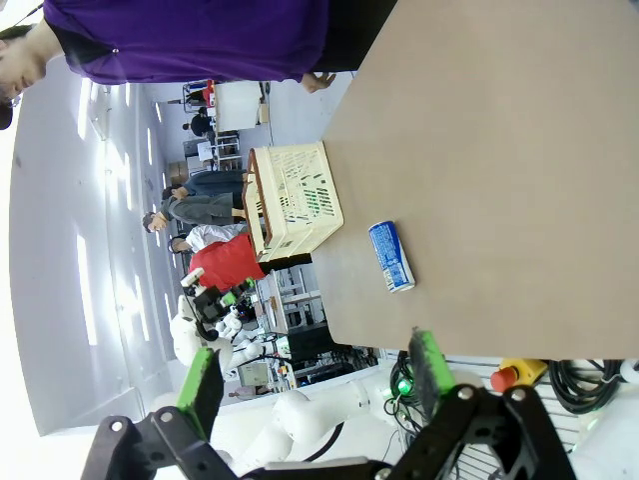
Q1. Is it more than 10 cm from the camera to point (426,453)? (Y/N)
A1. N

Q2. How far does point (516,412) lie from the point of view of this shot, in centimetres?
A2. Around 8.4 cm.

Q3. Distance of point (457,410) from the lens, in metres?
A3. Estimated at 0.089 m.

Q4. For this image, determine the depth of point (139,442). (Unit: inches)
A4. Around 3.6 in.

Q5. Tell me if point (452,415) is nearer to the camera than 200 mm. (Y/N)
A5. Y

